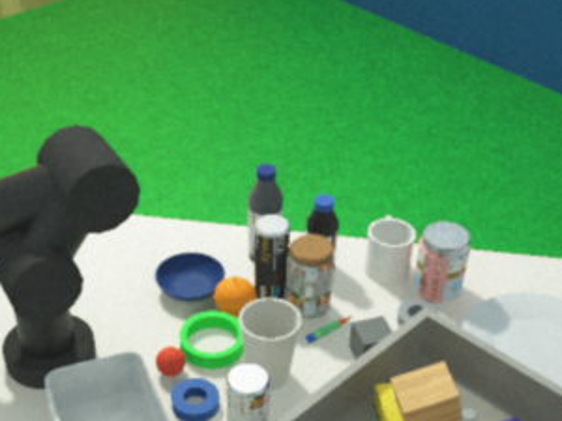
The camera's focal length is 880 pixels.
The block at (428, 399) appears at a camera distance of 1.05m.
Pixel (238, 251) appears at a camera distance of 1.45m.
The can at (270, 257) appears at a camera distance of 1.29m.
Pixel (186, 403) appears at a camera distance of 1.15m.
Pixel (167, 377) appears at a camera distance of 1.21m.
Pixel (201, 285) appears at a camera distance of 1.37m.
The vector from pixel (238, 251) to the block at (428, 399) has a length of 0.50m.
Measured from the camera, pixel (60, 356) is 1.19m away.
